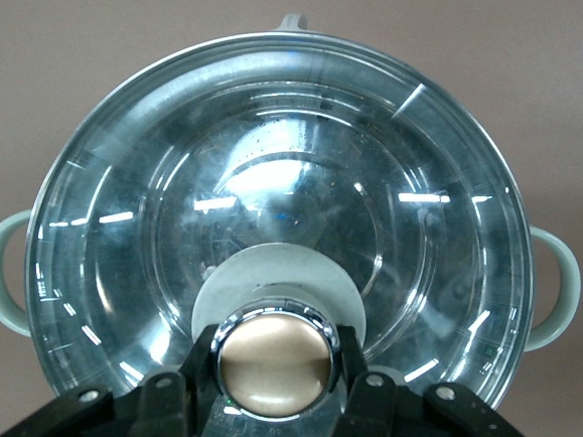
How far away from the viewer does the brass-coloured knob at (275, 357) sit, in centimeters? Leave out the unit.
13.0
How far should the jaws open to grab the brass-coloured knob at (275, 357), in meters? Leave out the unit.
0.037
